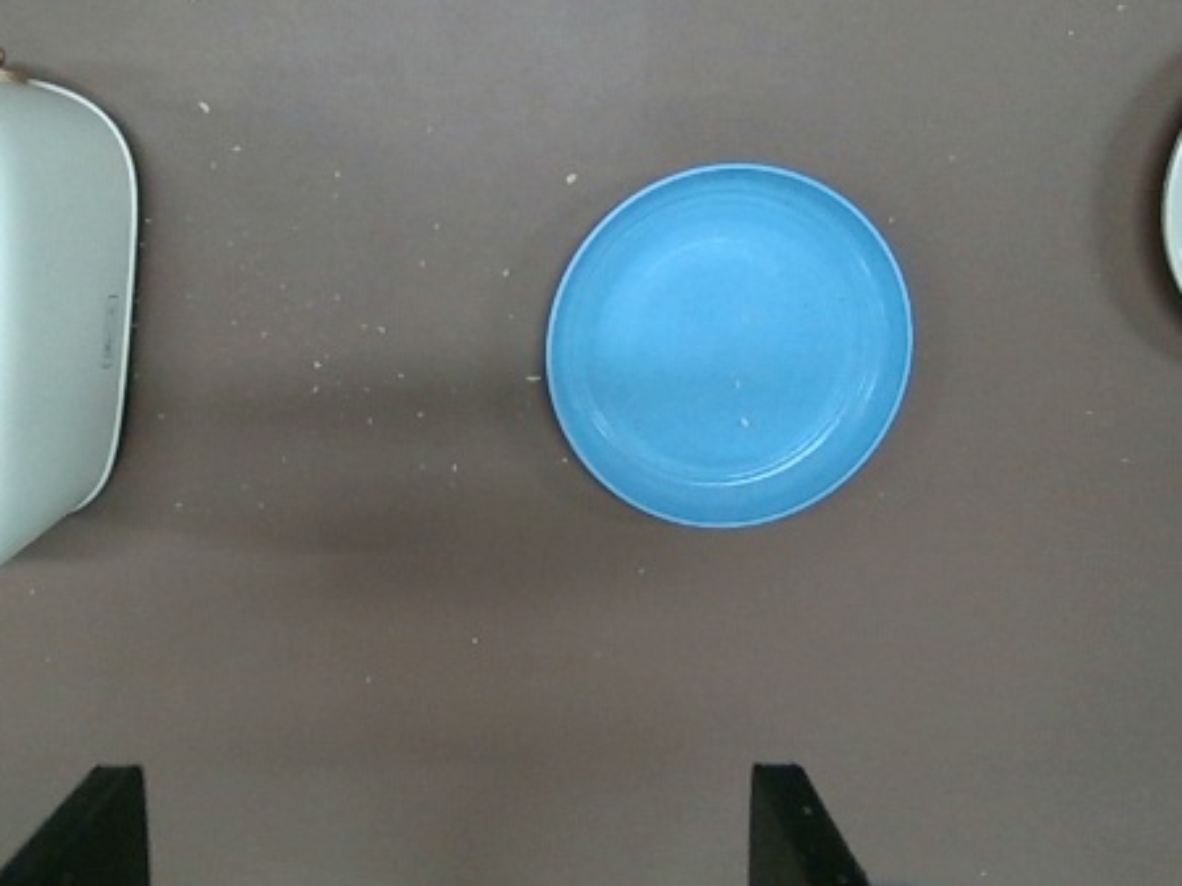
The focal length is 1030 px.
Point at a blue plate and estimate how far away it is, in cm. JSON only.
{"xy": [729, 349], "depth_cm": 56.7}
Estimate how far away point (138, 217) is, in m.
0.540
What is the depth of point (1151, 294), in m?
0.575
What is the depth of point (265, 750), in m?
0.617
